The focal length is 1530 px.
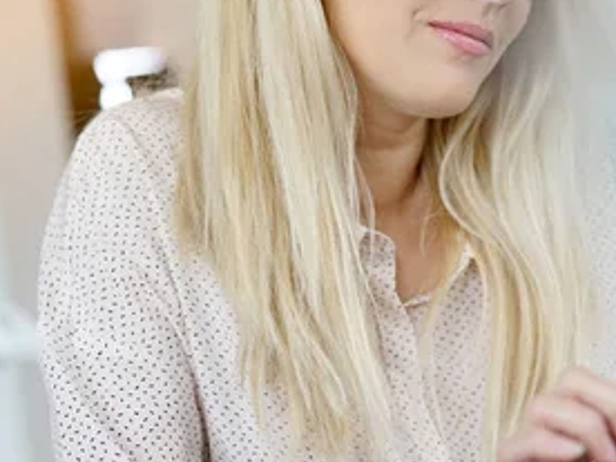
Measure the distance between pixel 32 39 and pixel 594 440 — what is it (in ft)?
3.35

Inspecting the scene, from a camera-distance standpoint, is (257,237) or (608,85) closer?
(257,237)

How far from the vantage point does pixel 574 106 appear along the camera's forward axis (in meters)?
0.94

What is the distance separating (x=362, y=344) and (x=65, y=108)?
718 mm

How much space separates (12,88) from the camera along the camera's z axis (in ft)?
4.76

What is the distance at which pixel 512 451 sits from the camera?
602 mm

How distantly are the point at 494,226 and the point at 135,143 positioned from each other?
219mm

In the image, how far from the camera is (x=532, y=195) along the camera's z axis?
3.02ft

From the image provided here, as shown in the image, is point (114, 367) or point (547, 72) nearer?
point (114, 367)

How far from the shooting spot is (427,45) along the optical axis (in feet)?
2.80

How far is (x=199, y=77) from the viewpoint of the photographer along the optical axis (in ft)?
2.91

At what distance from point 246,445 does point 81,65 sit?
0.77 m

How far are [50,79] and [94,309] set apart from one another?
716 mm

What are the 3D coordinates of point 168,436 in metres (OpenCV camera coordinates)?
(-0.07, 0.10, 0.78)

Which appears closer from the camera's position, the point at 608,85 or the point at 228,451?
the point at 228,451

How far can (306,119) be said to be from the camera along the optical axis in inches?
34.1

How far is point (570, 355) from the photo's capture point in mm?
901

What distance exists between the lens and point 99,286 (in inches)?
31.8

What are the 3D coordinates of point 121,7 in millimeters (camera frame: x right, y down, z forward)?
(-181, -217, 1488)

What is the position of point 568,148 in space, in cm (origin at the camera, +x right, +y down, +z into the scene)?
(16, -5, 94)

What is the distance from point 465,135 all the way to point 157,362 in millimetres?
257
